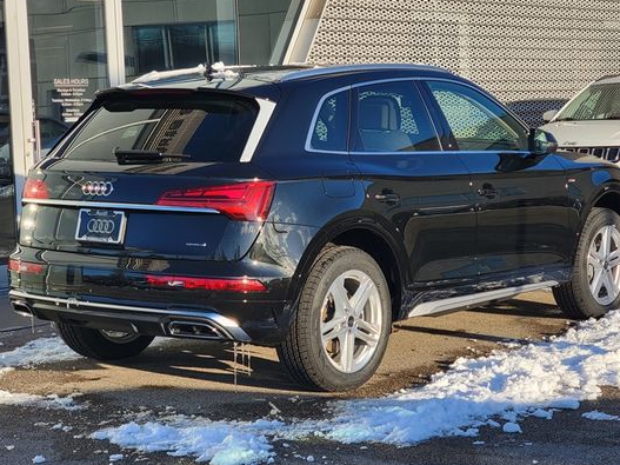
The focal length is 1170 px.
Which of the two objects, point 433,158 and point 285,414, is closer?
point 285,414

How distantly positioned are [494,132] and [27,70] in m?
4.81

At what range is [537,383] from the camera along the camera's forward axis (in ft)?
19.2

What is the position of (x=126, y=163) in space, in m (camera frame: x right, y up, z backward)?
(-0.92, 0.35, -5.91)

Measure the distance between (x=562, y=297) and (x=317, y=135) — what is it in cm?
252

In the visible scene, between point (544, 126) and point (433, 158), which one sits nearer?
point (433, 158)

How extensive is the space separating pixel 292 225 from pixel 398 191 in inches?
33.4

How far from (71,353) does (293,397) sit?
1.89 metres

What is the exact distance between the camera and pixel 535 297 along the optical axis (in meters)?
8.85

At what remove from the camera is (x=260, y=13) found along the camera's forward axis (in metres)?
12.8

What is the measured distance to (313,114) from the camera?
6.06 meters

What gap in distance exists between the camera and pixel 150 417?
5.62 m

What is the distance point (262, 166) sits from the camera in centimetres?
565

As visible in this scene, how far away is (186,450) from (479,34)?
37.1ft

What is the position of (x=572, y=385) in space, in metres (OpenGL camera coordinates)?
(1.33, -0.77, -5.90)

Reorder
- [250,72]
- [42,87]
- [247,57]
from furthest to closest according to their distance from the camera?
[247,57]
[42,87]
[250,72]

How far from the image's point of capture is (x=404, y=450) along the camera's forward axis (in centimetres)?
494

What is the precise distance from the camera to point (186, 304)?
5.58 meters

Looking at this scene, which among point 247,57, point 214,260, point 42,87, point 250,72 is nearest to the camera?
point 214,260

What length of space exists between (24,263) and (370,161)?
188 centimetres

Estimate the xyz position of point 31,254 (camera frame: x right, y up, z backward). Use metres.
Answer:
(-1.44, -0.12, -6.10)

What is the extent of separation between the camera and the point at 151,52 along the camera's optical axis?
11.8 m

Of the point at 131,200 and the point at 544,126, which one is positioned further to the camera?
the point at 544,126
